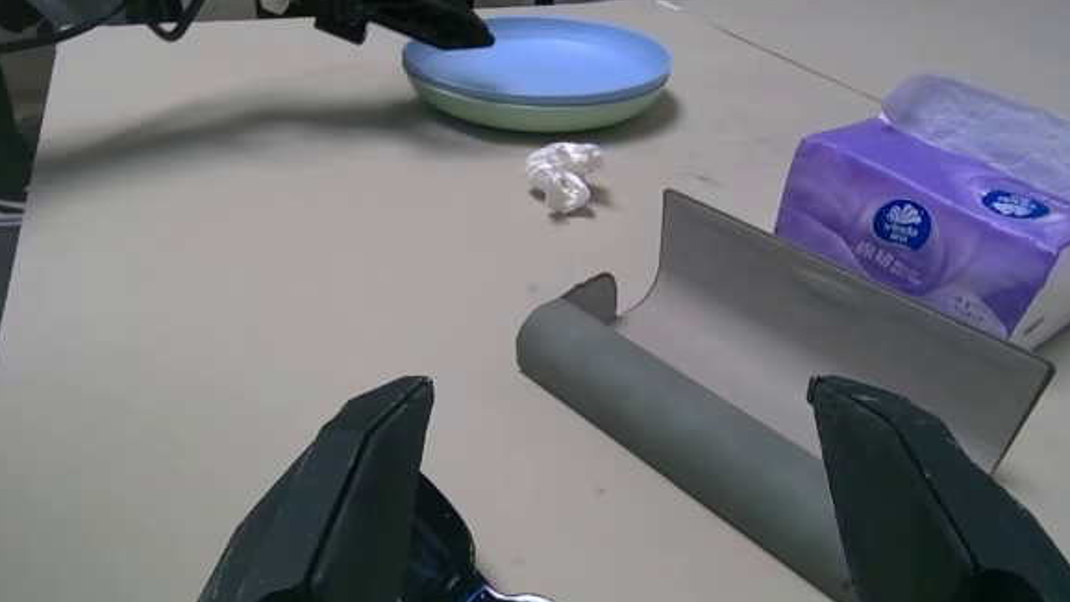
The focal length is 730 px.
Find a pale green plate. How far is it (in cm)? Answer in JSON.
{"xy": [548, 119], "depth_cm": 45.4}
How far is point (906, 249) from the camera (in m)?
0.306
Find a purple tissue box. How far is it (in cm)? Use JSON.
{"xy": [919, 219], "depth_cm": 29.9}
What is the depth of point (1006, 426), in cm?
23.5
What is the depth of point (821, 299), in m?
0.269
